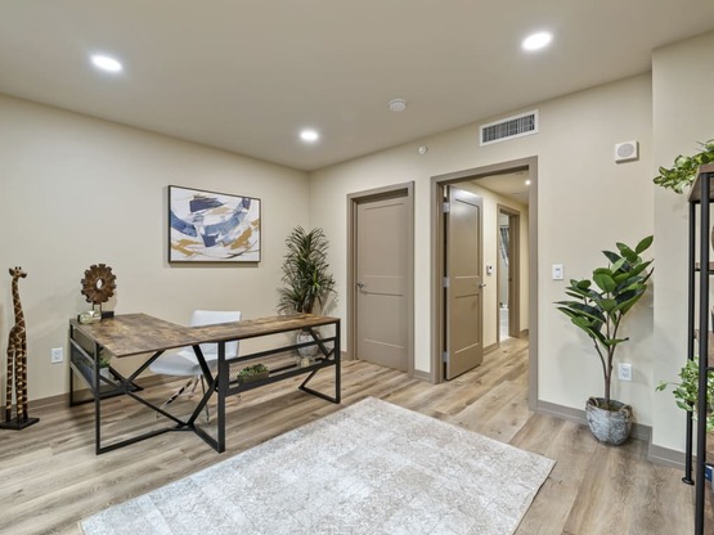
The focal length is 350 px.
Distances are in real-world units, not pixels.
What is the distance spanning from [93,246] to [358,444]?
2905mm

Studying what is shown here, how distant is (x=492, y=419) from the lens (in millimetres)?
2832

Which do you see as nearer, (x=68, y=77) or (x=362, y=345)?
(x=68, y=77)

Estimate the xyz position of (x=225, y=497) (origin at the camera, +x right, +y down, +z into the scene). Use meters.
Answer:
(-0.70, 1.23, 1.86)

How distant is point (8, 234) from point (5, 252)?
14cm

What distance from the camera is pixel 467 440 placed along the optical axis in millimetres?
2471

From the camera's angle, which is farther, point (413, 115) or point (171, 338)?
point (413, 115)

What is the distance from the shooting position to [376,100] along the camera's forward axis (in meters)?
2.92

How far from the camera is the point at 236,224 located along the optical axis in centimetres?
416

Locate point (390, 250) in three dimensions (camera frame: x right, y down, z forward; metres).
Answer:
(0.40, -0.21, 4.19)

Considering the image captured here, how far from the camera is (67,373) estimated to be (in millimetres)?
3042

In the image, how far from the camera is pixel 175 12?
74.0 inches

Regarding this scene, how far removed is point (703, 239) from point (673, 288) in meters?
0.99

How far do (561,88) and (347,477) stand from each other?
10.3ft

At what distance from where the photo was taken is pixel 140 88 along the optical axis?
8.70 feet

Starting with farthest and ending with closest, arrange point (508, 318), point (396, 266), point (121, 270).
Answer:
point (508, 318)
point (396, 266)
point (121, 270)

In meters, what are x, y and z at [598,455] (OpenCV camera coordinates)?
(1.57, 1.23, 2.30)

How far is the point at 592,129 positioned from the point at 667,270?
1212mm

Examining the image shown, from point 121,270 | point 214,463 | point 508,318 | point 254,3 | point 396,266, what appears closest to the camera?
point 254,3

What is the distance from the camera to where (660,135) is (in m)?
2.19

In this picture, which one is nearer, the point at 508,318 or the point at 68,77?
the point at 68,77

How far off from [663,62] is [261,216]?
3.91 meters

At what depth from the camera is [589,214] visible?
8.94 ft
